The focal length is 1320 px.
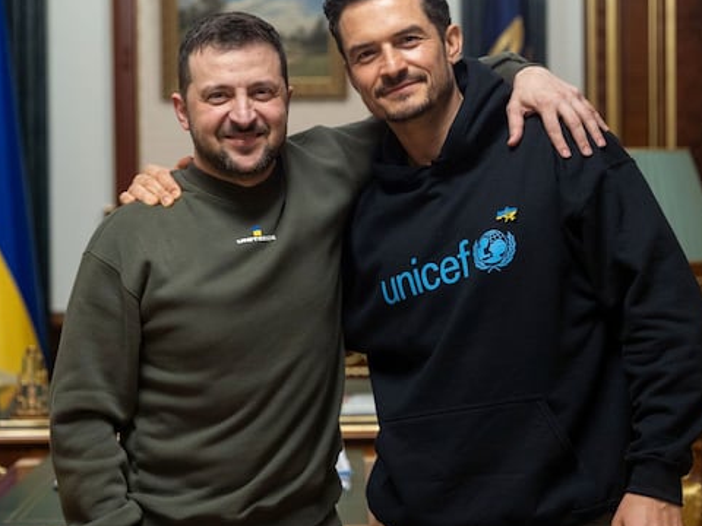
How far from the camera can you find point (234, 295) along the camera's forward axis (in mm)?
1846

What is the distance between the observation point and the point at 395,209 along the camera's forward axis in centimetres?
192

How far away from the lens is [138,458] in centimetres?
189

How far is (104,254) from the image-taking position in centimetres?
185

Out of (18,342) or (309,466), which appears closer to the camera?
(309,466)

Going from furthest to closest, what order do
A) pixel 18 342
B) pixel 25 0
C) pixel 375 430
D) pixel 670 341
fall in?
pixel 25 0 → pixel 18 342 → pixel 375 430 → pixel 670 341

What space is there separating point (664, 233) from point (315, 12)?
398 centimetres

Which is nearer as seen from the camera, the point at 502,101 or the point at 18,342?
the point at 502,101

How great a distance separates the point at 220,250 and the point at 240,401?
0.21 meters

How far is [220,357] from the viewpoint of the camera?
184cm

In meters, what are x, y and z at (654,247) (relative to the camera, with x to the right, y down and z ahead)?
(0.40, -0.02, 1.75)

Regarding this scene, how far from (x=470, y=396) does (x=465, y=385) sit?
17 mm

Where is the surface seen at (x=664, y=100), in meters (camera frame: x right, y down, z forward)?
(1.35, -0.70, 5.70)

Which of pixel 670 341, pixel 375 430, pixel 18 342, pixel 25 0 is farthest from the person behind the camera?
pixel 25 0

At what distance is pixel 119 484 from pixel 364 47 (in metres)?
0.71

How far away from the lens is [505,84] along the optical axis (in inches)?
77.7

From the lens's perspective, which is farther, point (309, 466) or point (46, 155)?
point (46, 155)

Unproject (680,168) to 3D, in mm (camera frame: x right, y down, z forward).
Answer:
(861, -246, 3462)

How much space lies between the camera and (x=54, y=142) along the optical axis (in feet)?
18.3

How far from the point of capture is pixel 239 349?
1847 millimetres

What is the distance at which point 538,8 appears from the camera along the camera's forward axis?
5.52 meters

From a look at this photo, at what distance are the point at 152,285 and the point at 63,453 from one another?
27 cm

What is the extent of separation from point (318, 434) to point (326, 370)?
0.09 meters
